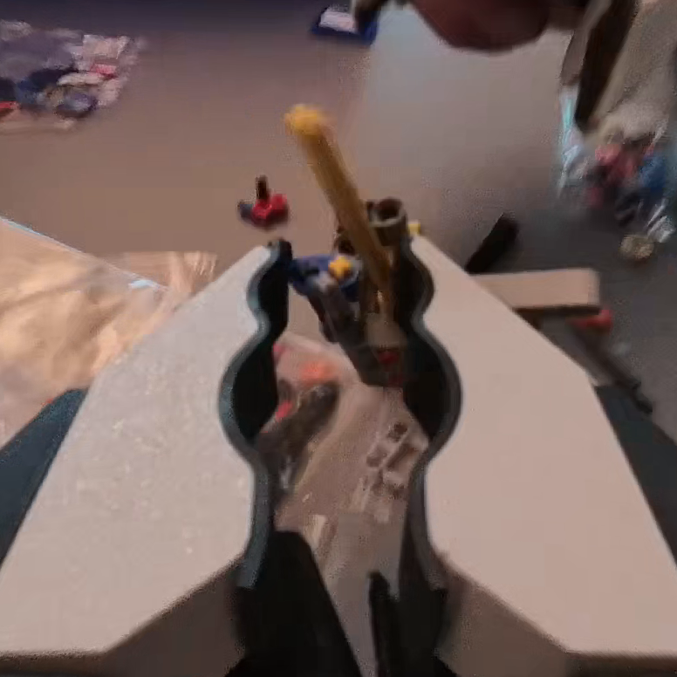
Quick one: depth of the lego assembly at <364, 311> (millimetres)? Leave out the unit. 140
Which is closer to the camera if you compare point <175, 226> and point <283, 618>? point <283, 618>
Where along the depth axis is the grey table at <196, 134>, counting from the camera (millimetres)? Leave out the unit. 356
